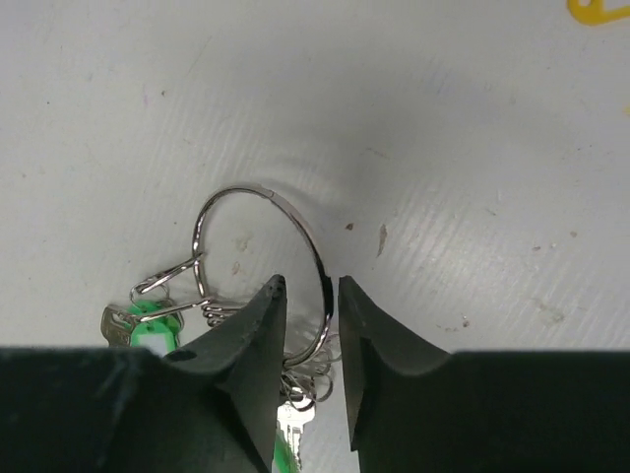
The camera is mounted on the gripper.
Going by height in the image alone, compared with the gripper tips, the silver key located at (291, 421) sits lower.
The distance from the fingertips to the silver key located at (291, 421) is 9.3 centimetres.
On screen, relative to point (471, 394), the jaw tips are higher.
